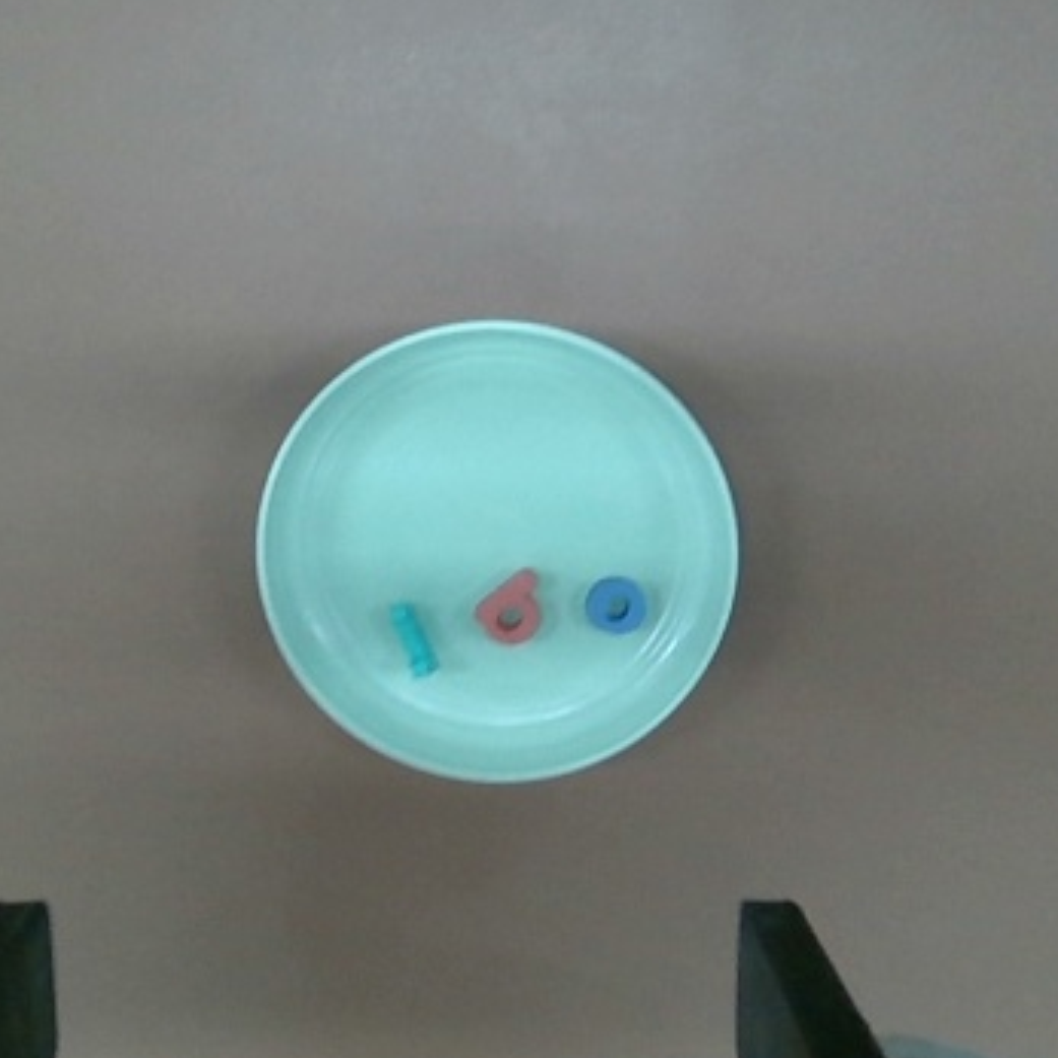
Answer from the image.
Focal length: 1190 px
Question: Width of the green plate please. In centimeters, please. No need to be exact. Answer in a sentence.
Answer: The green plate is approximately 20 centimeters in width.

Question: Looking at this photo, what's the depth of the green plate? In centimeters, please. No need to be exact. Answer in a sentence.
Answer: In this image, the depth of the green plate is roughly 50 centimeters.

